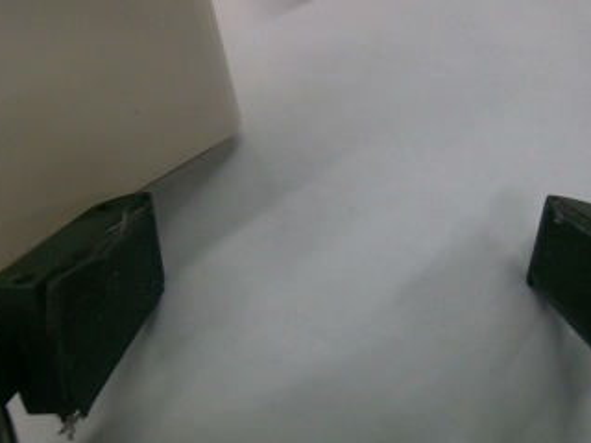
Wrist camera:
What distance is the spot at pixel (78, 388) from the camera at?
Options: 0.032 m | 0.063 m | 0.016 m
0.063 m
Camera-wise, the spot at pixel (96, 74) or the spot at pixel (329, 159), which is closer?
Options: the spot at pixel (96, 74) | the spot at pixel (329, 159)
the spot at pixel (96, 74)
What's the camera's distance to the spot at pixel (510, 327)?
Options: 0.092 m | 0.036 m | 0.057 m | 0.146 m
0.092 m
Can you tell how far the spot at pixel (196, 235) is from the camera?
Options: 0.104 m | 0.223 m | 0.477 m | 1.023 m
0.104 m
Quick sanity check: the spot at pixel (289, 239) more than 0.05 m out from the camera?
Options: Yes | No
Yes
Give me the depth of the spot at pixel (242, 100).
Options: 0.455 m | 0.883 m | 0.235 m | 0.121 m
0.121 m
